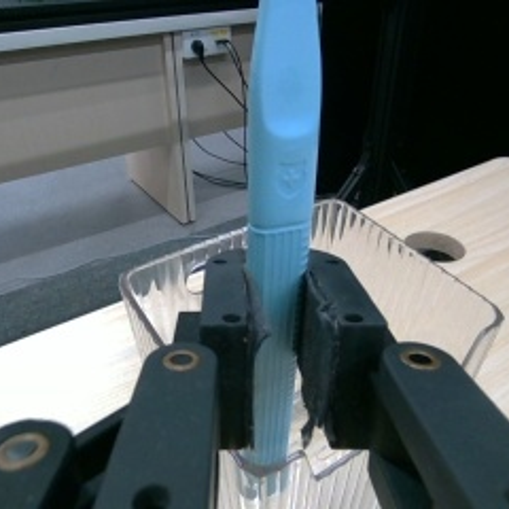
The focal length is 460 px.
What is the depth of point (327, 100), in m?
1.38
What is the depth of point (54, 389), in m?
0.27
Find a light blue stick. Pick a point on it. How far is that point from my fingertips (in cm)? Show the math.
Where the fingertips would meet: pixel (274, 285), depth ≈ 11.4 cm
Light blue stick: pixel (283, 100), depth ≈ 7.9 cm
Forward = object depth - fingertip depth = 7.9 - 11.4 = -3.5 cm
Right of the fingertips ≈ -0.1 cm
Down from the fingertips ≈ -3.4 cm
Distance = sqrt(forward^2 + right^2 + down^2) = sqrt((-3.5)^2 + (-0.1)^2 + (-3.4)^2) = 4.9 cm
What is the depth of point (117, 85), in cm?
138.6
